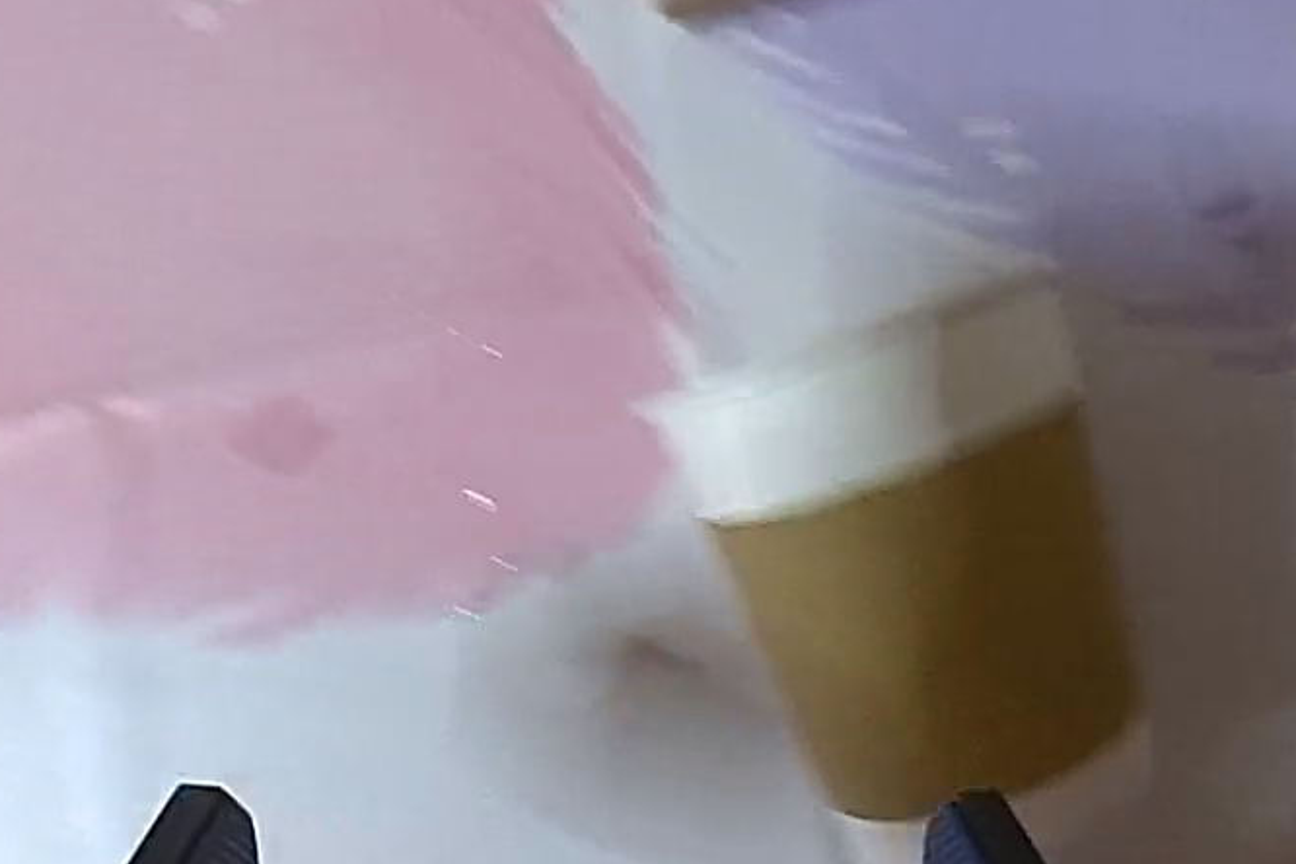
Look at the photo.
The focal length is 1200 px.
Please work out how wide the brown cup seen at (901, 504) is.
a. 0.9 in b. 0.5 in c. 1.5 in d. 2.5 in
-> d. 2.5 in
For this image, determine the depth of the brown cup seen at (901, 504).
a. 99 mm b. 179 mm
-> b. 179 mm
